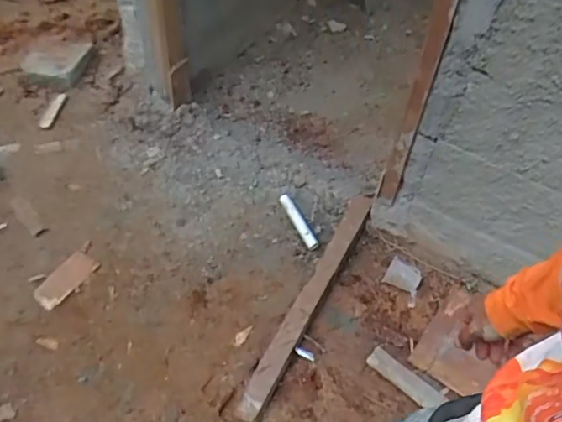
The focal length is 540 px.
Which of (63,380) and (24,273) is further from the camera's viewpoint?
(24,273)

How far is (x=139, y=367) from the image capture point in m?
1.392

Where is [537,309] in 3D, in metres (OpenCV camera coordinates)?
(0.283, 0.109, 0.580)

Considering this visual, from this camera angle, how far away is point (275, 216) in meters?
1.764

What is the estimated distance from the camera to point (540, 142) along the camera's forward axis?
1.244 metres

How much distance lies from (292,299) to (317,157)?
615 millimetres

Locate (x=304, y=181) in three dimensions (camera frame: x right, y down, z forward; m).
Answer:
(0.081, -0.101, 1.842)

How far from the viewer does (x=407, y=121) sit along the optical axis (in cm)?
141.3

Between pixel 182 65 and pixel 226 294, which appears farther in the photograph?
pixel 182 65

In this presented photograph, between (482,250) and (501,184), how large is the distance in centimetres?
26.7

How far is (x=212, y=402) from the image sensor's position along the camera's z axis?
133.4 cm

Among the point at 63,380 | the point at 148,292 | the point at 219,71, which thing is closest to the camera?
the point at 63,380

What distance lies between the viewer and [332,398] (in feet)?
4.444

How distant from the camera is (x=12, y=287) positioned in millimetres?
1527

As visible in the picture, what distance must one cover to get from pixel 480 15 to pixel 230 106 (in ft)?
3.736

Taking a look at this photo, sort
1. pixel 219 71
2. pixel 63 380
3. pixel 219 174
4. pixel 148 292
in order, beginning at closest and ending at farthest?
1. pixel 63 380
2. pixel 148 292
3. pixel 219 174
4. pixel 219 71

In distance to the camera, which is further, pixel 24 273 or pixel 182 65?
pixel 182 65

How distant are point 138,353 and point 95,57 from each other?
143.2 centimetres

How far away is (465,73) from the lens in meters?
1.248

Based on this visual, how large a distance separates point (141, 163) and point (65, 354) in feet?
2.427

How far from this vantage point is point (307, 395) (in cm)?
134.9

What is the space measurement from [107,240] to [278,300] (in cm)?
56.8

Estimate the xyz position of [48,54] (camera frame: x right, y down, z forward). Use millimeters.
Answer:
(-952, -643, 2241)
